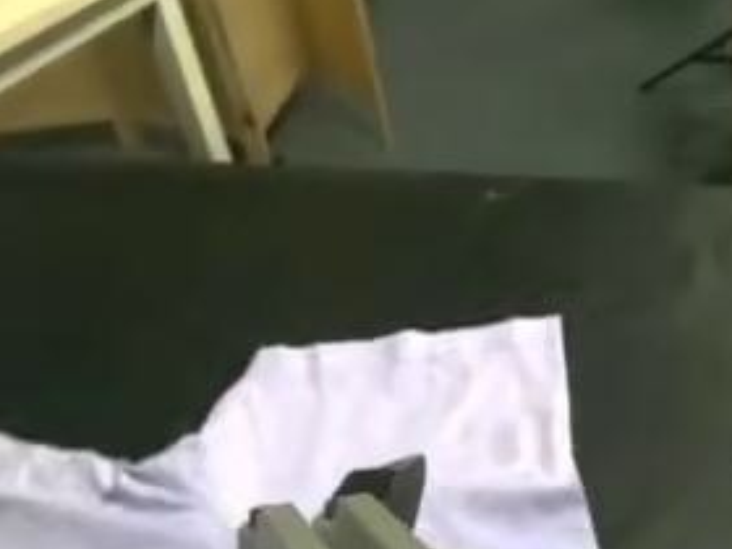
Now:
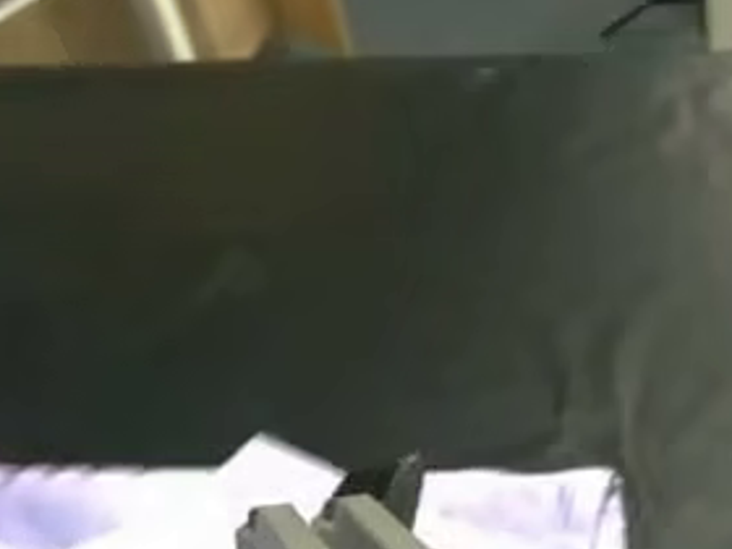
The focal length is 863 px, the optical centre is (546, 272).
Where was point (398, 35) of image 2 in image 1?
[434, 82]
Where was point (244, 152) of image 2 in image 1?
[219, 281]
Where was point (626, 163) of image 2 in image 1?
[636, 327]
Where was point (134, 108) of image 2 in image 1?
[113, 215]
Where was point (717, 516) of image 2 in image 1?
out of view
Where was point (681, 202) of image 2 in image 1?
[696, 386]
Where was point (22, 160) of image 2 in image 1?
out of view
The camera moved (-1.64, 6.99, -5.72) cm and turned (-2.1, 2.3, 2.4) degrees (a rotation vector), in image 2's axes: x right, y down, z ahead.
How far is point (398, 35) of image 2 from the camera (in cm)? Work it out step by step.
In image 1: (434, 82)
Lens distortion: small
Without the rotation = (434, 82) rotated by (2.1, -2.3, -2.4) degrees = (389, 53)
Shift in y = 53 - 35 = 18 px
Pixels from centre = 53 - 272 = -219 px
Depth = (focal length * move down - pixels from centre * move ahead) / shift = (863 * 6.99 - (-219) * (-5.72)) / 18 = (6032.37 - 1252.68) / 18 = 4779.69 / 18 = 265.5 cm
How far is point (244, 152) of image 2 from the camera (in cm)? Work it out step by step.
In image 1: (219, 281)
Lens distortion: small
Without the rotation = (219, 281) rotated by (2.1, -2.3, -2.4) degrees = (179, 264)
Shift in y = 264 - 152 = 112 px
Pixels from centre = 264 - 272 = -8 px
Depth = (focal length * move down - pixels from centre * move ahead) / shift = (863 * 6.99 - (-8) * (-5.72)) / 112 = (6032.37 - 45.76) / 112 = 5986.61 / 112 = 53.5 cm
